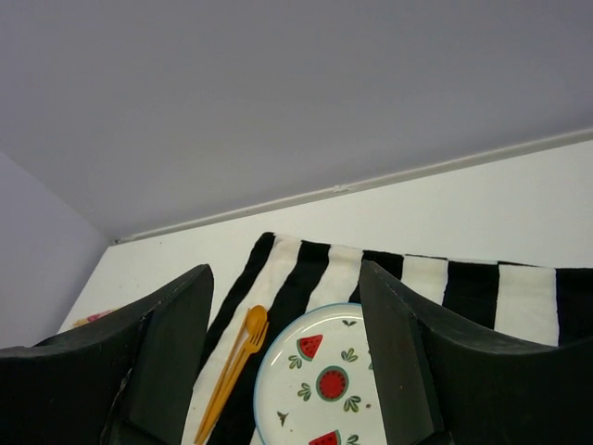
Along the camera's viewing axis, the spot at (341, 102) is 0.566 metres out.
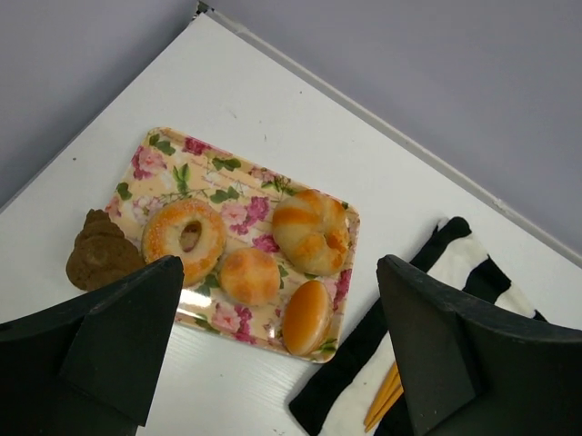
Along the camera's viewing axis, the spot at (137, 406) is 0.108 metres out.
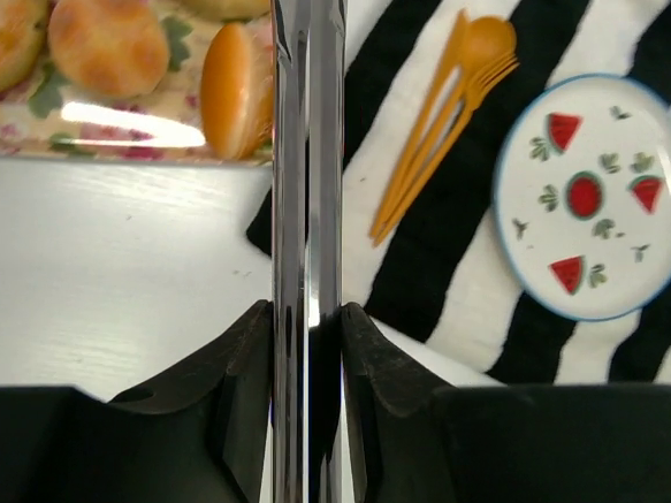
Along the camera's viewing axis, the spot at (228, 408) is 0.075 metres out.
